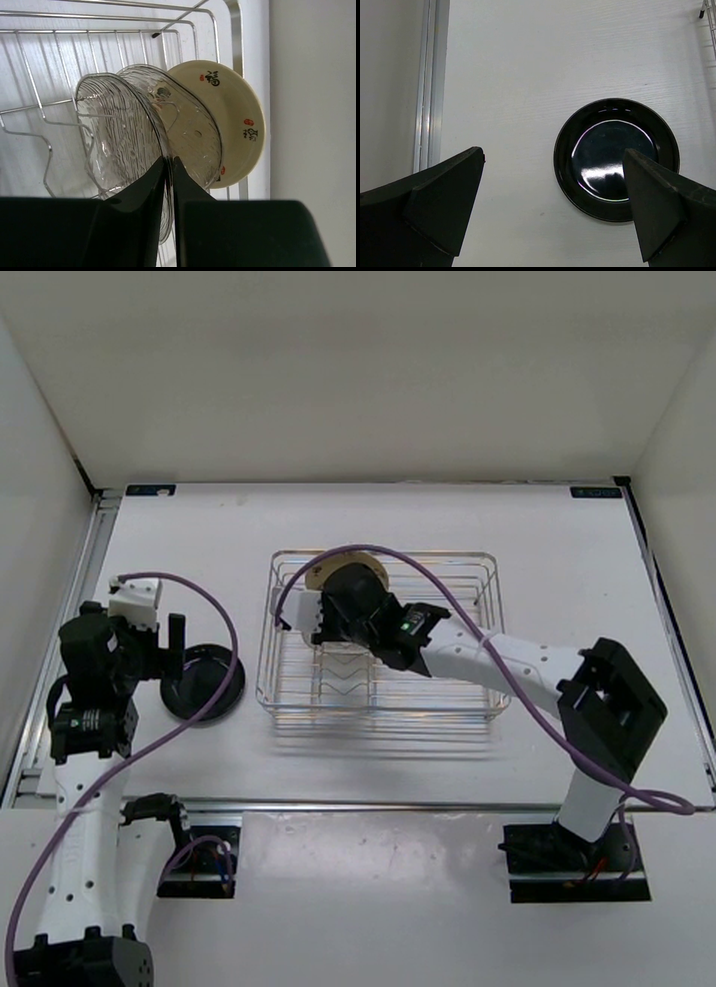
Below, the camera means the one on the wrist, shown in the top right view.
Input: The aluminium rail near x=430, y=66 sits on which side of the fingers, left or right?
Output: Left
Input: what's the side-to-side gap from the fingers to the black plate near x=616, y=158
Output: Right by 7.6 cm
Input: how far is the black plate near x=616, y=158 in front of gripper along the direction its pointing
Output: Around 8.8 cm
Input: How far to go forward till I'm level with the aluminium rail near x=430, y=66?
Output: Around 28.2 cm
